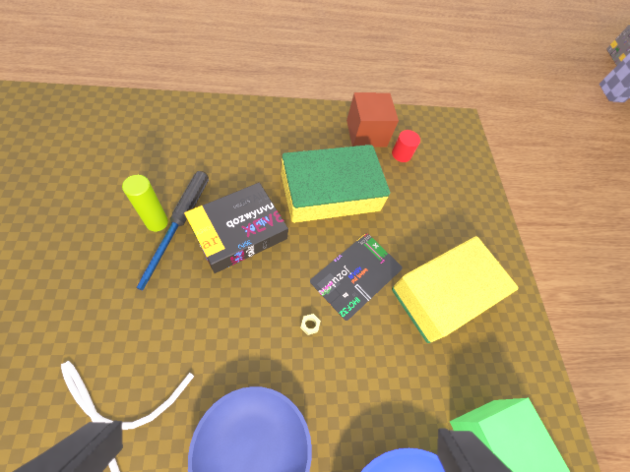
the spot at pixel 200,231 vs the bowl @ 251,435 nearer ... The bowl @ 251,435.
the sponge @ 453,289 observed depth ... 32.7 cm.
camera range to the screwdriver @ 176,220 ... 35.2 cm.
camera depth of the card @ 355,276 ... 36.1 cm.
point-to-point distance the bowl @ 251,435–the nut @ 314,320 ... 10.6 cm.
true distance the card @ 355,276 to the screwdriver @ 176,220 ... 18.8 cm.
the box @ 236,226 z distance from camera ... 34.4 cm.
